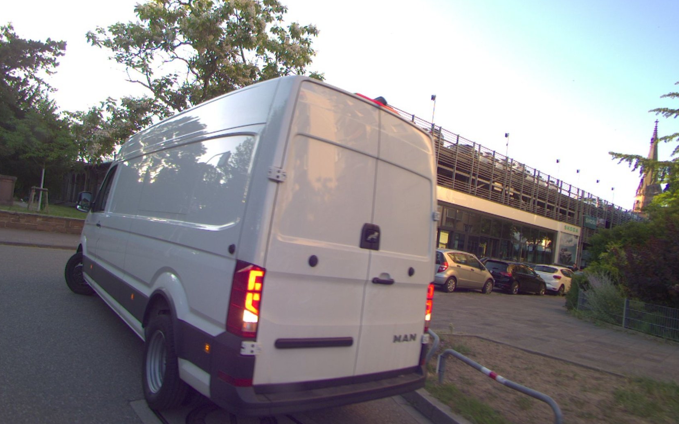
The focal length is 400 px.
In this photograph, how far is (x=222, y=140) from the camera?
10.1 ft

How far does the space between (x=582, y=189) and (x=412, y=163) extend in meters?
50.4

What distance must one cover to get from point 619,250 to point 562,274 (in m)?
9.84

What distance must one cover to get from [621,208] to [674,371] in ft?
190

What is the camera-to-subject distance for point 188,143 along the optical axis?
11.8 feet

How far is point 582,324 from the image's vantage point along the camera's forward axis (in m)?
10.2

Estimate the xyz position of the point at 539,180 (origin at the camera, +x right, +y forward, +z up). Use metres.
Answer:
(18.92, 39.41, 2.79)

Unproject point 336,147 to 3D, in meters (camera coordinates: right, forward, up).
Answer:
(-0.02, 2.79, 0.42)

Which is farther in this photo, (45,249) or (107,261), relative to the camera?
(45,249)

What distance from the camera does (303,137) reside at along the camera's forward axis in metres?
2.62

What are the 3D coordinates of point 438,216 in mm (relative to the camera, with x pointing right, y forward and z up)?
(847, 3515, -40)

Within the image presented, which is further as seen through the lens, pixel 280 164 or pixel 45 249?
pixel 45 249

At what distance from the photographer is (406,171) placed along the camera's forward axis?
3.25m

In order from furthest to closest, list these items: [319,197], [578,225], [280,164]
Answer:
[578,225] → [319,197] → [280,164]

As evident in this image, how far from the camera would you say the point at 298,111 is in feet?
8.61

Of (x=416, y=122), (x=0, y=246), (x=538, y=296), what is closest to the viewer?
(x=416, y=122)

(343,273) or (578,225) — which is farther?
(578,225)

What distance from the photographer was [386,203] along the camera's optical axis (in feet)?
10.0

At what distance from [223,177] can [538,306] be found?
13610 millimetres

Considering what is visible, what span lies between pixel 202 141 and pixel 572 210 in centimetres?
5057

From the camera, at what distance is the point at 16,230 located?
44.3 ft

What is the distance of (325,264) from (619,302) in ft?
34.0

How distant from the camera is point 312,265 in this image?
8.50 feet
